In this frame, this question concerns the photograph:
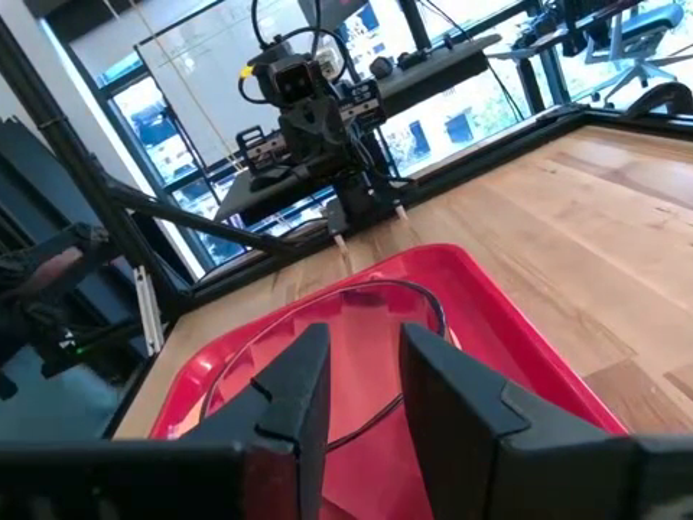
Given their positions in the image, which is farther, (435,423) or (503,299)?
(503,299)

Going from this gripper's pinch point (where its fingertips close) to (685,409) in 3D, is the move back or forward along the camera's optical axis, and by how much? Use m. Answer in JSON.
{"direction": "forward", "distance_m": 0.159}

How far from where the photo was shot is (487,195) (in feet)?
2.175

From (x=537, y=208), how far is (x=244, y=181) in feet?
1.363

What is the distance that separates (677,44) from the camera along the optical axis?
3193 mm

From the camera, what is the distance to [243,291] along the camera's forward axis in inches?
30.41

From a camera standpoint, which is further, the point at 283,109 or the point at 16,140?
the point at 16,140

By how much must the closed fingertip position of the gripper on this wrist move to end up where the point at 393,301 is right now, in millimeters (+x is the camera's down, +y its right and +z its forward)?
(23, 41, 366)

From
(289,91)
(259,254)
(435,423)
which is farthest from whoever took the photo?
(259,254)

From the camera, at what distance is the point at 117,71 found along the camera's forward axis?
313.4 cm

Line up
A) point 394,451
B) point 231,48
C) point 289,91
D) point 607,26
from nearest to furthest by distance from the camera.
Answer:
point 394,451 < point 289,91 < point 231,48 < point 607,26

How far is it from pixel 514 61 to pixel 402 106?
1911 millimetres

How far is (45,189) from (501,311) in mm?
2891

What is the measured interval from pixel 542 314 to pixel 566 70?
3.509 meters

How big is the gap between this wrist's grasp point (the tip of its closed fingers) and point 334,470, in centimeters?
25.5

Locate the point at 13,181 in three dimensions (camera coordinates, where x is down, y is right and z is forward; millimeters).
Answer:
(-433, -1835, 2475)

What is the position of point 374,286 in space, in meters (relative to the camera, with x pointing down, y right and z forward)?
(0.028, 0.029, 0.501)

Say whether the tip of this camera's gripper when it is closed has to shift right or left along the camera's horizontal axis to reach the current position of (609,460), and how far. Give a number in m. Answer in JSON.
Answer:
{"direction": "right", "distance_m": 0.018}

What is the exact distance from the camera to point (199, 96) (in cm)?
303.9

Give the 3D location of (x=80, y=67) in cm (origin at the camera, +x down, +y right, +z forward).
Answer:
(-134.5, -185.9, 315.6)

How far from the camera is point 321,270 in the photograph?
692 millimetres

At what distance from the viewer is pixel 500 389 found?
2.88 inches

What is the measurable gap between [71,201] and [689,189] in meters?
2.986

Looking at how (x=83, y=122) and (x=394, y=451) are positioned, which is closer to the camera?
(x=394, y=451)

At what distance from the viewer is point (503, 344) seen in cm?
37.4

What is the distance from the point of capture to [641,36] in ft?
10.469

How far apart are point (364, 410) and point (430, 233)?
0.321 metres
